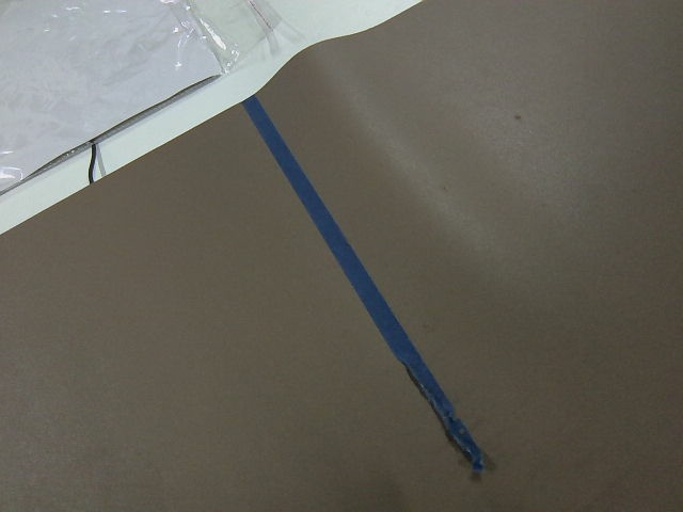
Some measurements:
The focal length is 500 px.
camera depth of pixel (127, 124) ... 492 millimetres.
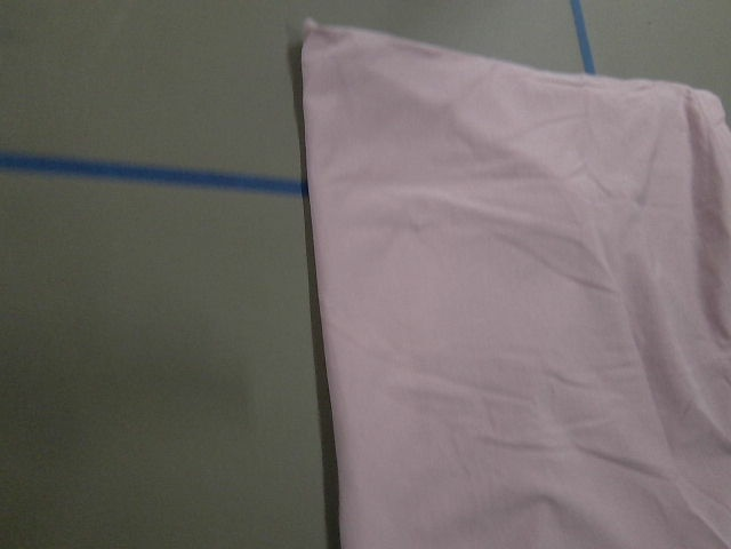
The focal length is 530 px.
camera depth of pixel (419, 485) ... 268 millimetres.
